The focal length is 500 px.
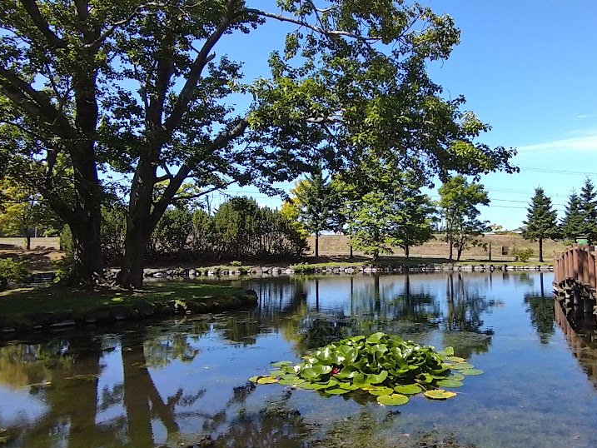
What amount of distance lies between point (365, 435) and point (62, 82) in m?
13.1

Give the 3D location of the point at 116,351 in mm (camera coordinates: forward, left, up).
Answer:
(10319, 3459, -2478)

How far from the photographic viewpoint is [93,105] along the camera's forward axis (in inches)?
647

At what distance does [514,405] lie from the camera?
19.4 feet

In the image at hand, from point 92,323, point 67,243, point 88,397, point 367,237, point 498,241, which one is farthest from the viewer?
point 498,241

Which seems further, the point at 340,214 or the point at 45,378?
the point at 340,214

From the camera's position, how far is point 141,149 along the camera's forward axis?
14664mm

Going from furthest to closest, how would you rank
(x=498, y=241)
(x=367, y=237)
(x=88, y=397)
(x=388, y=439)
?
(x=498, y=241) > (x=367, y=237) > (x=88, y=397) > (x=388, y=439)

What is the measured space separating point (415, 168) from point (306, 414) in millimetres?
10080

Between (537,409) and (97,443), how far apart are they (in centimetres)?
491

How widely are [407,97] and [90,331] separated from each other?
33.0ft

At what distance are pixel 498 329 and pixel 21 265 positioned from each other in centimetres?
1674

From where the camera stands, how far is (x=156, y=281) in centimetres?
2604

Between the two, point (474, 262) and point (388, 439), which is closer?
point (388, 439)

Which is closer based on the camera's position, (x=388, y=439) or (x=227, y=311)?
(x=388, y=439)

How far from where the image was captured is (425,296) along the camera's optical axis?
67.9 feet

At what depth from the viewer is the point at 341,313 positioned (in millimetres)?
15563

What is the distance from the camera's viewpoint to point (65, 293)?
51.7 ft

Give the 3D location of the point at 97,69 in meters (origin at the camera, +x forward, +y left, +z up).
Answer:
(14.98, 5.53, 4.36)

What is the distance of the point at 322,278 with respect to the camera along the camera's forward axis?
104 feet

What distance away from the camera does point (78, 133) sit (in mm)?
15047

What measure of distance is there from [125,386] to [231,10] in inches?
462

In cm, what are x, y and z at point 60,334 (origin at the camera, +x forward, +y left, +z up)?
(1238, 536, -253)
